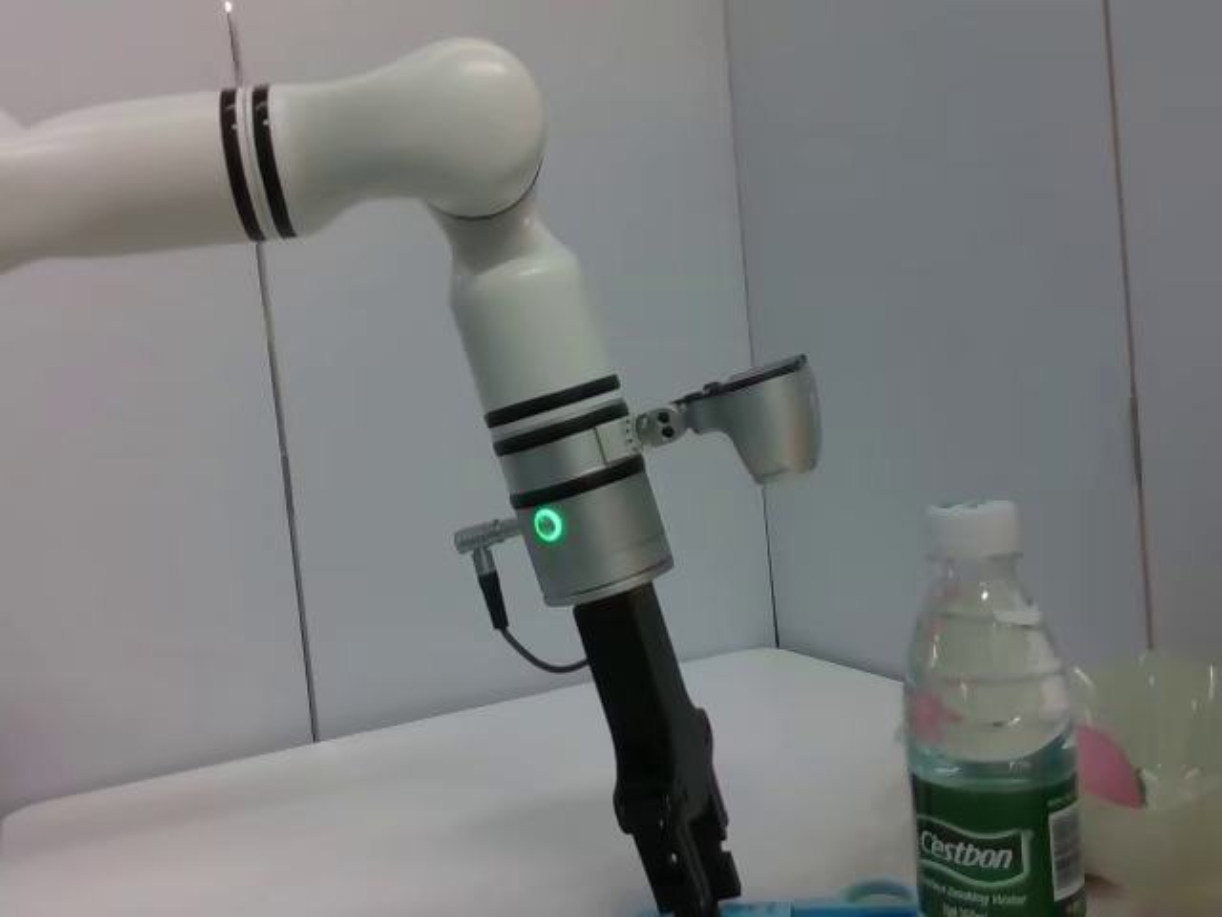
How far back from the lens is the bottle cap in cm?
Answer:
41.4 centimeters
Jaw opening for the bottle cap in cm?
Answer:
2.0 centimeters
